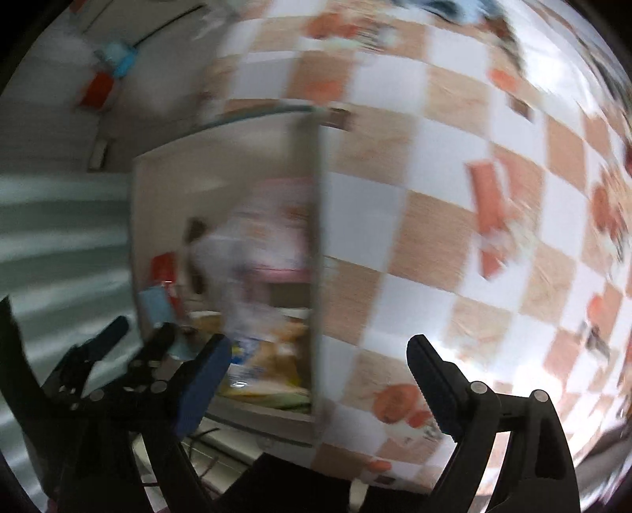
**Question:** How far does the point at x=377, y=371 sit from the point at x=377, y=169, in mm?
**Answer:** 139 mm

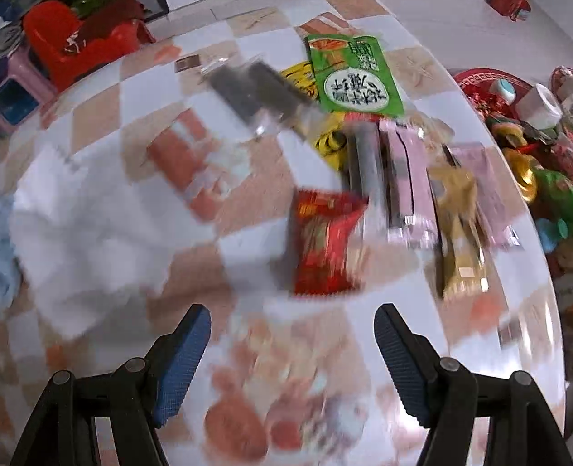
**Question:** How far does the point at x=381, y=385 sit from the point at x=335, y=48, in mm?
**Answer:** 278 mm

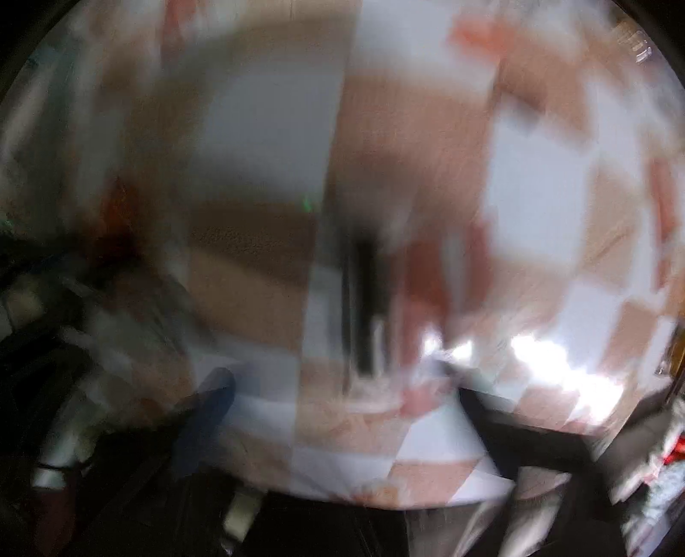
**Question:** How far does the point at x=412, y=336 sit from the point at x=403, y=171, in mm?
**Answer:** 66 mm

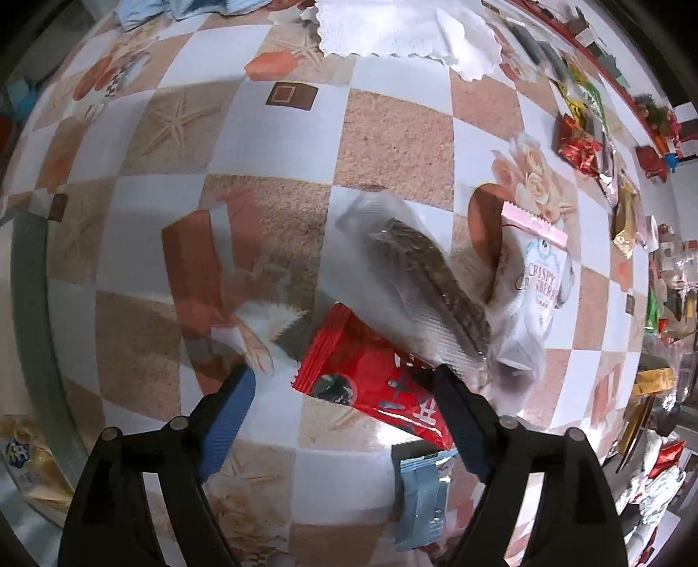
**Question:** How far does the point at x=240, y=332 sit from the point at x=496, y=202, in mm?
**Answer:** 173 mm

